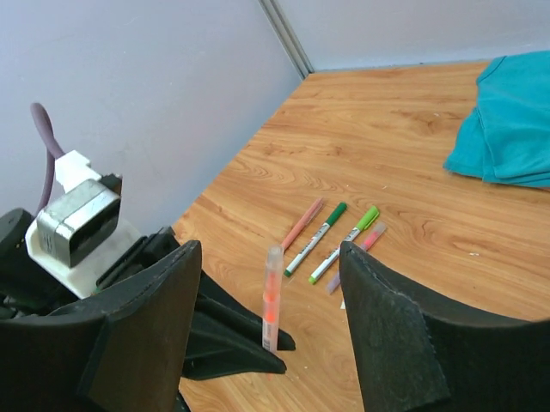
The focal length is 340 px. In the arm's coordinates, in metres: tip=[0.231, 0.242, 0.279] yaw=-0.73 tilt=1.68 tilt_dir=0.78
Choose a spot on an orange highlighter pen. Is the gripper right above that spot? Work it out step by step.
Orange highlighter pen: at (273, 265)
Where the gripper would land: below the picture
Error right in the picture ≈ -0.007 m
Error up in the picture ≈ 0.010 m
Picture right, in the arm's axes = (cos(yaw), sin(yaw)) = (cos(-0.73), sin(-0.73)) = (0.745, -0.667)
Picture up, in the arm's axes = (-sin(yaw), cos(yaw)) = (0.667, 0.745)
Move = error right · picture right + error up · picture up = -0.007 · (0.745, -0.667) + 0.010 · (0.667, 0.745) = (0.001, 0.012) m
Goal = tip + move = (0.231, 0.242) + (0.001, 0.012) = (0.232, 0.254) m
Length of the move = √(0.001² + 0.012²) = 0.012 m
Lined up (within 0.02 m)? 0.012 < 0.02, so yes
